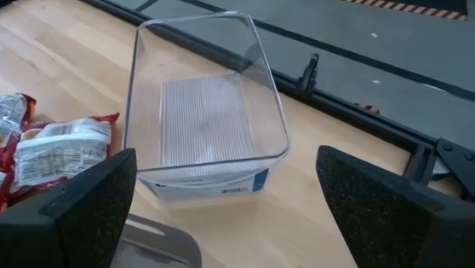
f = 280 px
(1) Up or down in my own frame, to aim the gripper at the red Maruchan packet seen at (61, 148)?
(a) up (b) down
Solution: b
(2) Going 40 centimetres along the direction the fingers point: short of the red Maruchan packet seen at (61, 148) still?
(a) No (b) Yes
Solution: a
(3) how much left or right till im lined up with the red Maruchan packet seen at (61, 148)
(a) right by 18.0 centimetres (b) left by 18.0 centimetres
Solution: b
